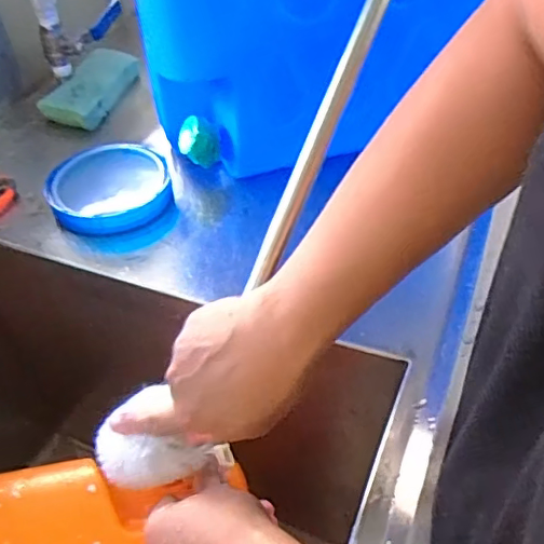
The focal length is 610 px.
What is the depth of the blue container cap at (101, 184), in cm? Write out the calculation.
Opposite edges: (43, 190), (173, 190)
Real size ≈ 12.9 cm
Apparent size = 173 − 43 = 130 px
Depth = focal length × real size ÷ apparent size = 610 × 12.9 ÷ 130 = 60.5 cm
